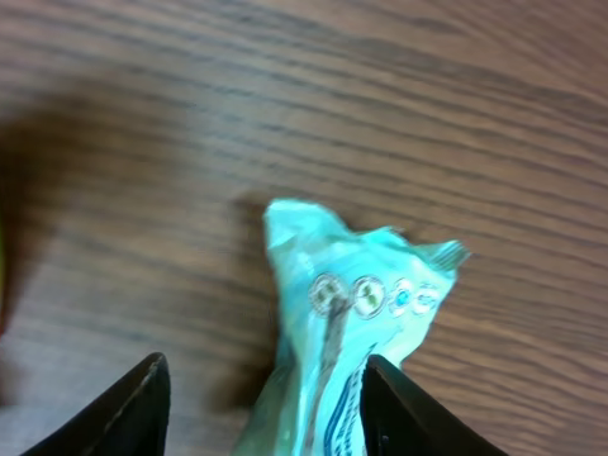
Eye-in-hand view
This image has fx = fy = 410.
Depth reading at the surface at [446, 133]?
approximately 0.187 meters

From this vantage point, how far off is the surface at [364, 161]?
approximately 0.176 meters

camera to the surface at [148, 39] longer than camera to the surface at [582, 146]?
no

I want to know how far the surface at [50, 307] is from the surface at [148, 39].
approximately 0.103 meters

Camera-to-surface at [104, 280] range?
approximately 0.148 meters

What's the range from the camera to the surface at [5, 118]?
approximately 0.127 meters

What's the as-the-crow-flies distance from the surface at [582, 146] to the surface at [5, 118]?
approximately 0.253 meters

